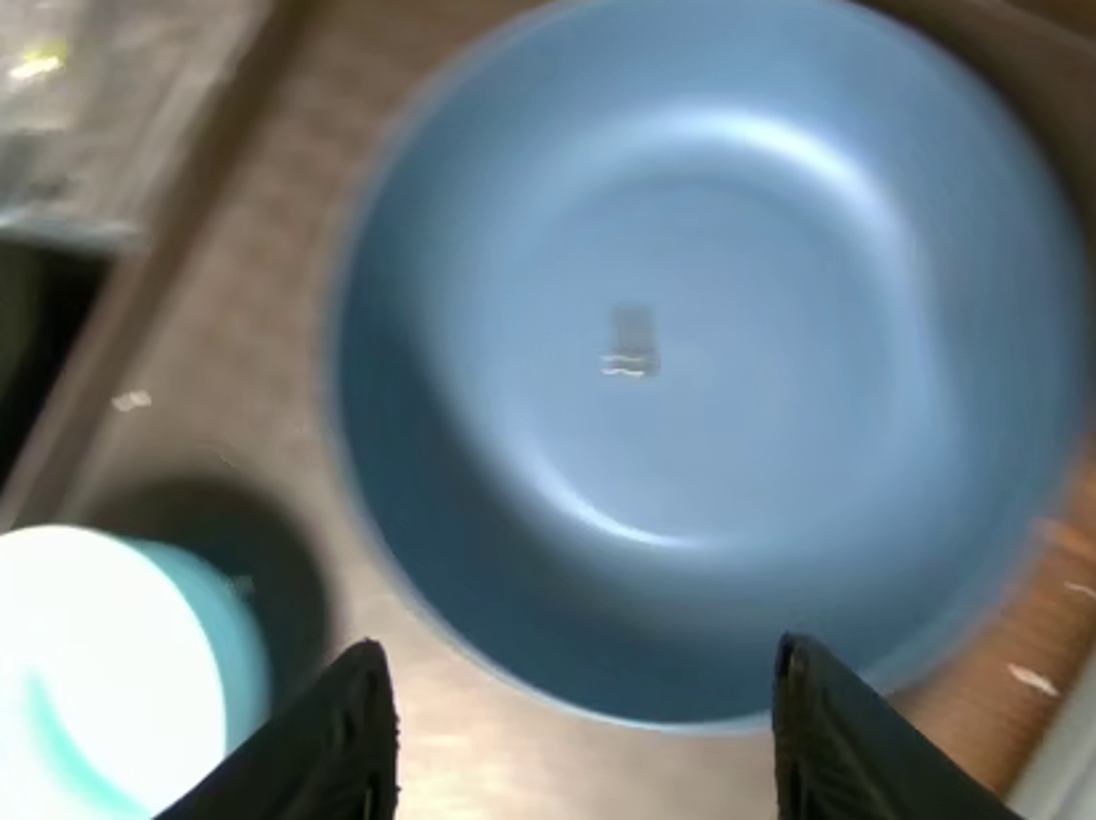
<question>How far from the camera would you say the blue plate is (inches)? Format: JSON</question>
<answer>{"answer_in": 10.7}</answer>
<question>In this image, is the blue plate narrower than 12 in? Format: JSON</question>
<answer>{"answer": true}</answer>
